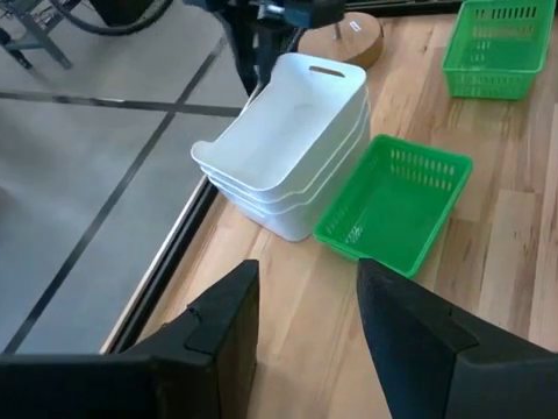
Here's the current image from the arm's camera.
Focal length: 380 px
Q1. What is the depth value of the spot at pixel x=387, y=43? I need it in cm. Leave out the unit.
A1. 63.9

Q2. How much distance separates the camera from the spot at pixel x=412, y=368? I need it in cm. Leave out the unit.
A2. 7.3

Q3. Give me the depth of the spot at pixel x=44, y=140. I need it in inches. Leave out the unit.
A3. 100.9

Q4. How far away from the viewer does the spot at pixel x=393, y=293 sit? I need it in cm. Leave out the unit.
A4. 8.2

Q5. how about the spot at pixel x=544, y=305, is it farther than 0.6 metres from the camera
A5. No.

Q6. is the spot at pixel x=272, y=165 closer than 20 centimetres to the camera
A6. No.

